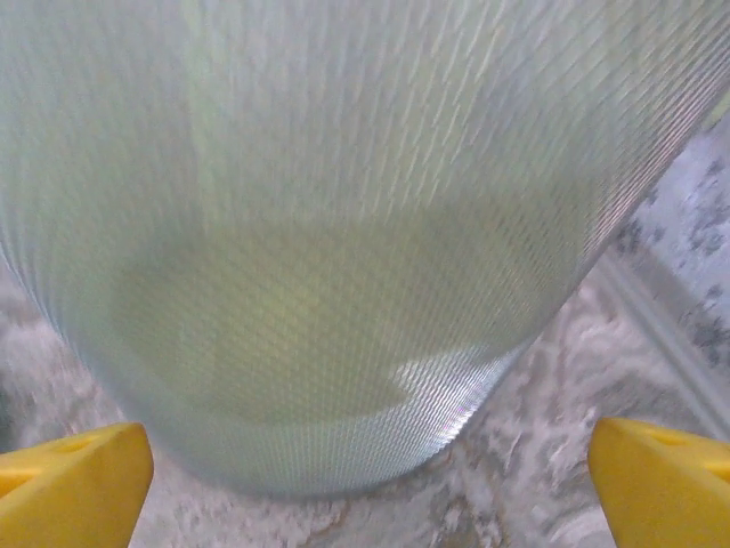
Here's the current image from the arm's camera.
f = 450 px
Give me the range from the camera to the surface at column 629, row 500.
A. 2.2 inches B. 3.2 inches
B.
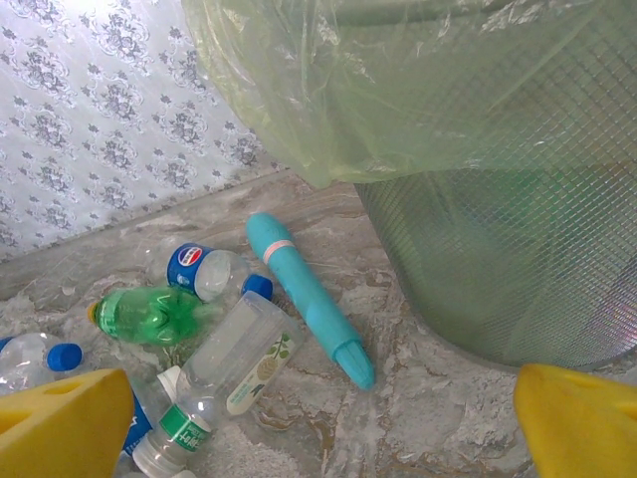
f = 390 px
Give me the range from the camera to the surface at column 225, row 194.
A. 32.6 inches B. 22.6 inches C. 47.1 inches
B.
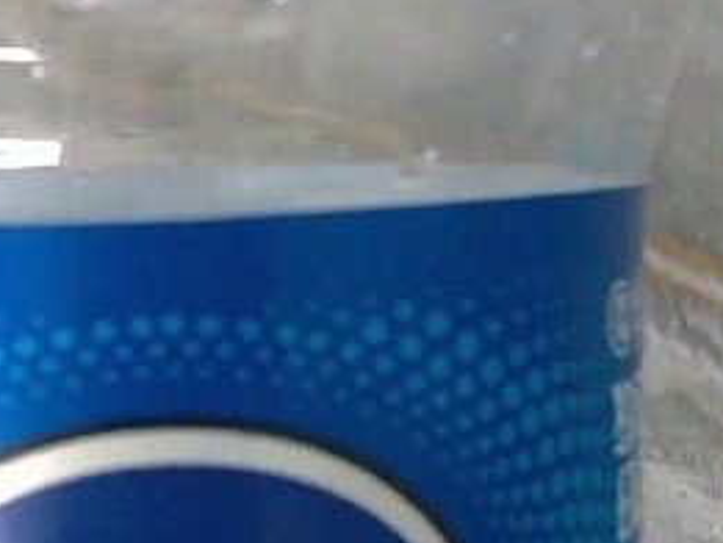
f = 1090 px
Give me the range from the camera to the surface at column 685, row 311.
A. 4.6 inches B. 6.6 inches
B.
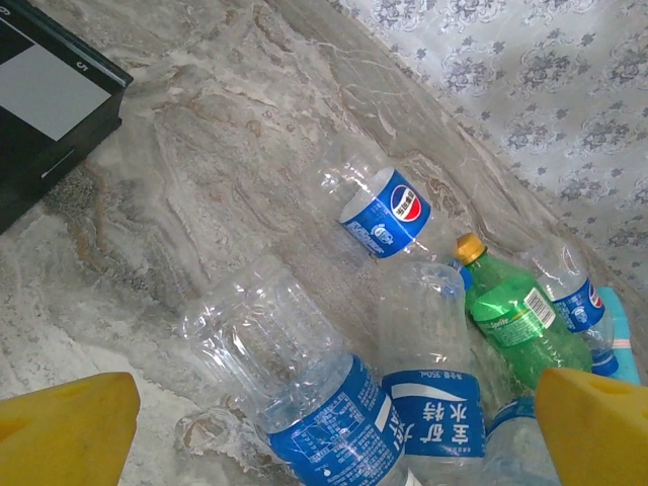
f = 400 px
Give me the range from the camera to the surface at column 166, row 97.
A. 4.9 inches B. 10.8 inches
B.
